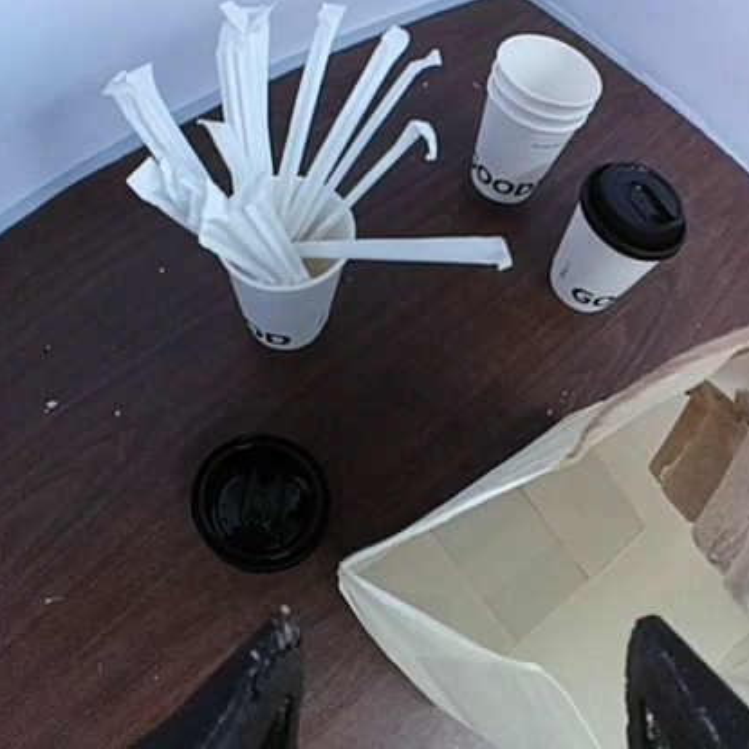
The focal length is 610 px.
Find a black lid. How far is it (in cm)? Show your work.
Position in the image: (630, 206)
Edges: (595, 170), (675, 250)
Span in pixels = sqrt((675 - 595)**2 + (250 - 170)**2) = 113 px
Physical span ~ 8.5 cm
Depth = focal length * physical span / span in pixels = 610 * 8.5 / 113 = 45.9 cm
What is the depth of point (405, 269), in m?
0.500
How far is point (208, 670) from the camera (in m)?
0.327
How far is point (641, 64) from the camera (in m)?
0.768
